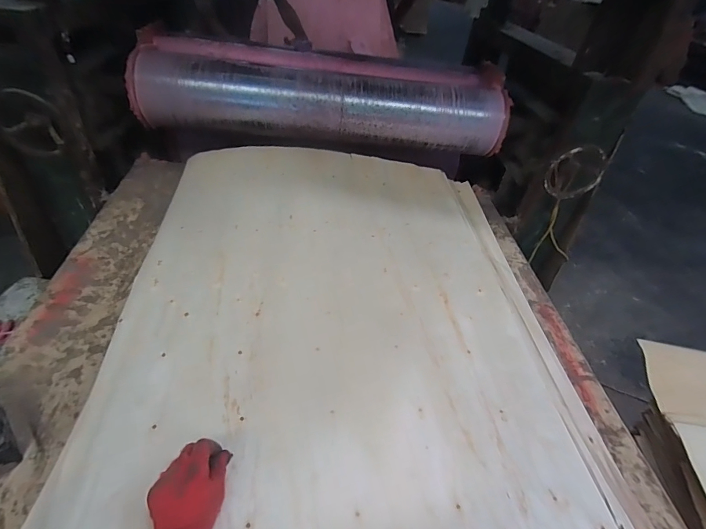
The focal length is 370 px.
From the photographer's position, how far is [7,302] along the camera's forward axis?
3.564 ft

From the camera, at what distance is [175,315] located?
68.4 centimetres

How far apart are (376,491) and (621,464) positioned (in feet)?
1.585

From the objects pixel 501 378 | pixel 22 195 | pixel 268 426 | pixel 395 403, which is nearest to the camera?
pixel 268 426

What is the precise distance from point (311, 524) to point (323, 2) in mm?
2698

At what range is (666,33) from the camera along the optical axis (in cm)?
83.1

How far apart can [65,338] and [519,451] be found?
2.730 ft

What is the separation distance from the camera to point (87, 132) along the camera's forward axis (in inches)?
38.99

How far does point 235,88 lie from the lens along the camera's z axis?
102.6 cm

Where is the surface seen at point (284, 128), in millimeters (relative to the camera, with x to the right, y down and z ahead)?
(-207, -414, 1114)

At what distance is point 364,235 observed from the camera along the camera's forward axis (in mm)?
916

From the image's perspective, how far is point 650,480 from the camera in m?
0.652

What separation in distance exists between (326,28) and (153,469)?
2.623 metres

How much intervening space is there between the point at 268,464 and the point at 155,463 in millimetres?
158

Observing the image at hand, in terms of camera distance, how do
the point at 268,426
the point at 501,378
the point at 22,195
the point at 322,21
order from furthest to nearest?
the point at 322,21 > the point at 22,195 > the point at 501,378 > the point at 268,426

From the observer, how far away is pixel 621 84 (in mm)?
926

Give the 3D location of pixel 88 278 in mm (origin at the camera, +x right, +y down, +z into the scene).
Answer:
(-564, 30, 782)

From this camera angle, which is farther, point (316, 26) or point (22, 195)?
point (316, 26)

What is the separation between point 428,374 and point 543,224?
835 millimetres

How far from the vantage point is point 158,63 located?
0.998 meters

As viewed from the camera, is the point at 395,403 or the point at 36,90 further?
the point at 36,90

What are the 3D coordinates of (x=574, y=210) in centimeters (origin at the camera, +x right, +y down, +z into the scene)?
(72.6, -17.6, 120.1)

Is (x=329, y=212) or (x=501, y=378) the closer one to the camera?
(x=501, y=378)
